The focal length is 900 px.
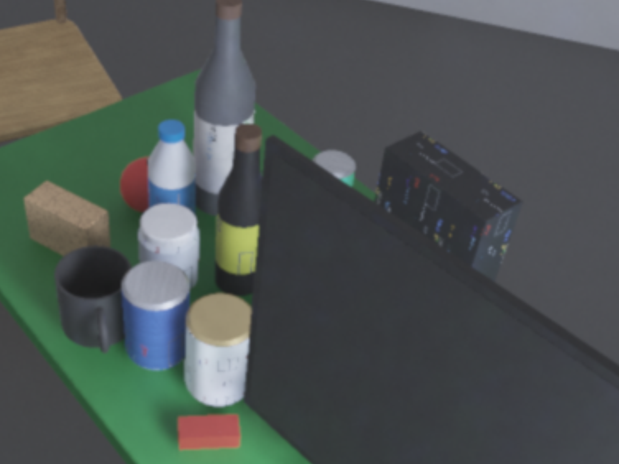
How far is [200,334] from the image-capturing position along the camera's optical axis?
2.994 feet

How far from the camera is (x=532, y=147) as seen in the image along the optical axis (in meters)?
2.779

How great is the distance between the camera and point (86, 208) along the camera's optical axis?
109.3 cm

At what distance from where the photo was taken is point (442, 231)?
1002 millimetres

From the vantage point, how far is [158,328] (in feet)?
3.137

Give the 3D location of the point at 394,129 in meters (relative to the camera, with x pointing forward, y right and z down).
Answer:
(2.784, 0.253, -0.312)

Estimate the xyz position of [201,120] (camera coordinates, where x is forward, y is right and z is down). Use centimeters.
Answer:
(111.7, -13.5, -13.9)

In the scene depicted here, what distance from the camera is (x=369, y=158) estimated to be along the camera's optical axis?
8.742 feet

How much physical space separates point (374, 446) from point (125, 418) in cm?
32.1

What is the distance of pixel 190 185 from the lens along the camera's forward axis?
3.597 feet

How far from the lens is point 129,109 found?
4.500ft

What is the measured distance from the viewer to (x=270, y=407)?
86.1 cm

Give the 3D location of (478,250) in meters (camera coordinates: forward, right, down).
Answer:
(0.974, 0.176, 0.020)

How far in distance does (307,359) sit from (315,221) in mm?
152
